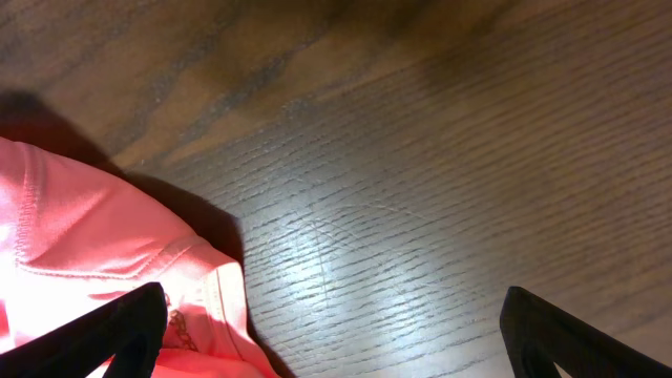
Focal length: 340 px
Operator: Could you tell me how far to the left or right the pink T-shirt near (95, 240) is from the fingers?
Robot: left 3.9 inches
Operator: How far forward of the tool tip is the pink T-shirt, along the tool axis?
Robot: 1.8 inches
